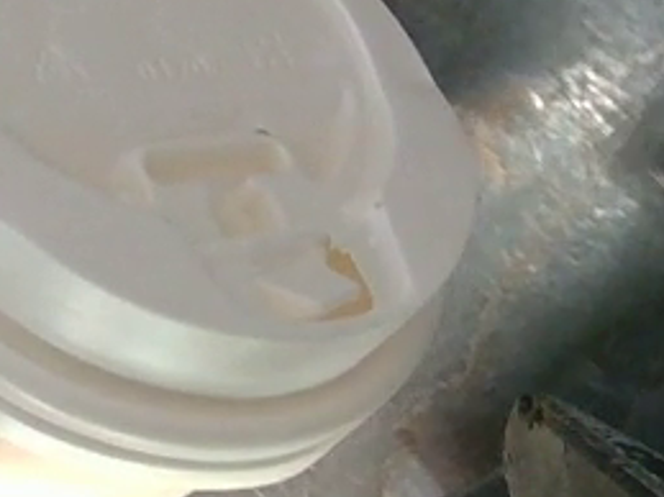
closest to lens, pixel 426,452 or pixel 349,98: Pixel 349,98
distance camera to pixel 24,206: 109 millimetres
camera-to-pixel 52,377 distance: 114 millimetres
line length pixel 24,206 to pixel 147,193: 14 millimetres
